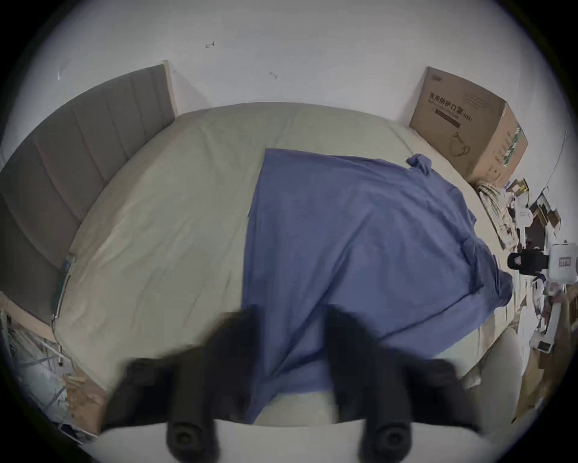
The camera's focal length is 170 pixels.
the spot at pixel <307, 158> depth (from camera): 0.38 meters
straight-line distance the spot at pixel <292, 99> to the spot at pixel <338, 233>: 0.91 meters
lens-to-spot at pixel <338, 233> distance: 0.24 meters
